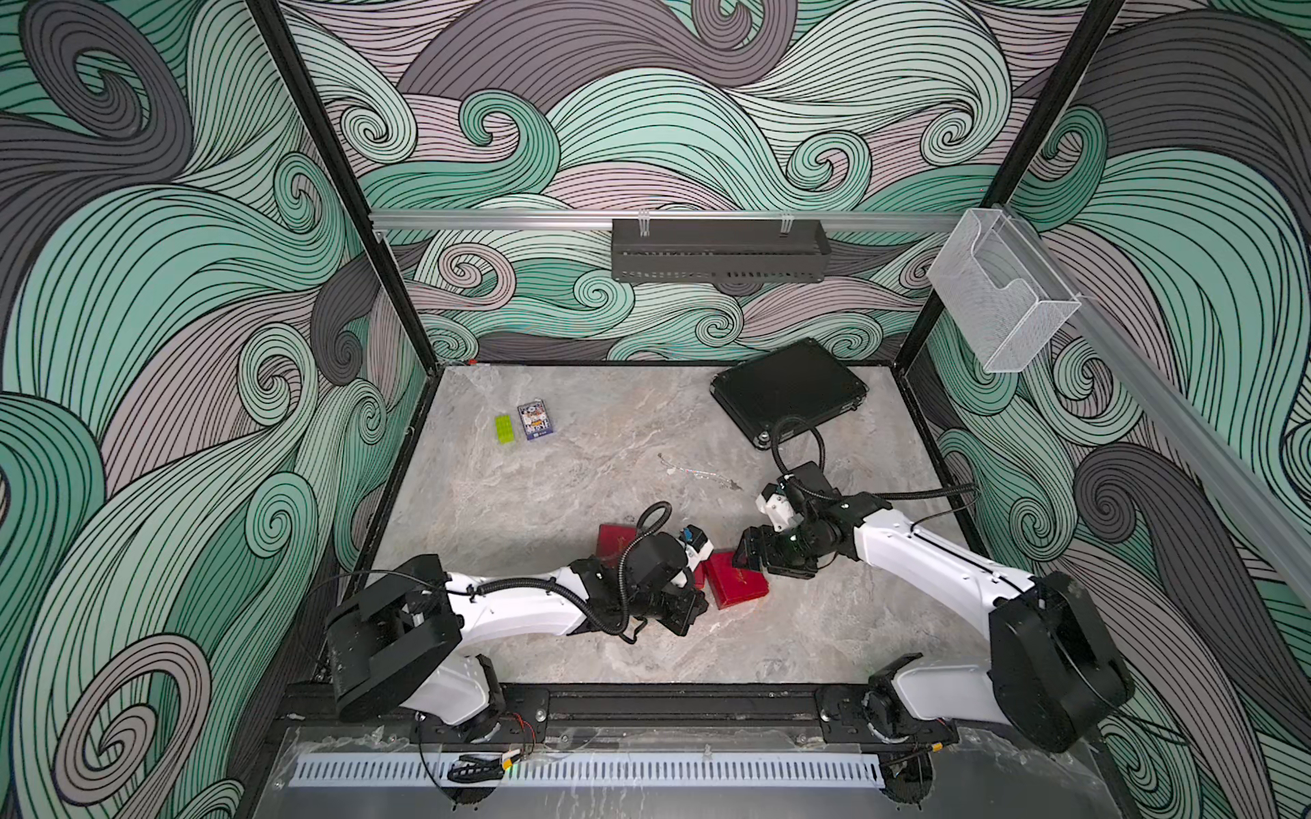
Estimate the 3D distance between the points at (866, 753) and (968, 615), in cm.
38.1
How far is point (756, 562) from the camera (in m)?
0.767
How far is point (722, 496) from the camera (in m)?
1.001
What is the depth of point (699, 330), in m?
1.217
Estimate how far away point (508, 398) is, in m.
1.172
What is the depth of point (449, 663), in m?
0.563
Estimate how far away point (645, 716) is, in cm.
76.0
